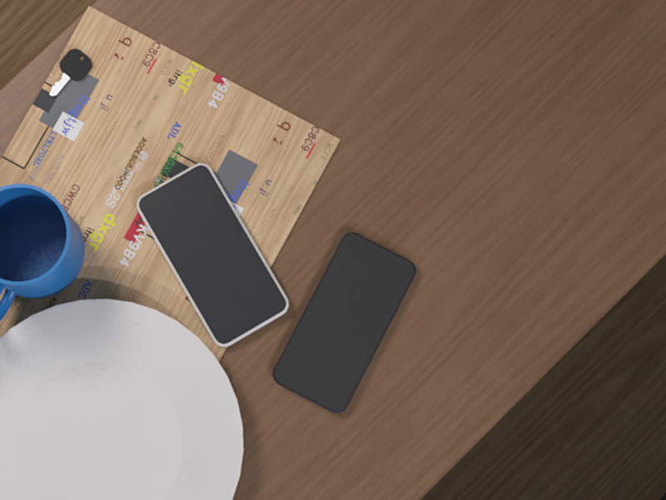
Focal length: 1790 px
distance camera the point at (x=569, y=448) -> Roughly 2.28 meters.
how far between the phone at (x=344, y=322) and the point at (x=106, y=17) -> Roughly 0.34 meters.
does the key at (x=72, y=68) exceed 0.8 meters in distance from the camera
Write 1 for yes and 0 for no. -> 1
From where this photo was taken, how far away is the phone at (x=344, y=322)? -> Roughly 1.55 meters.
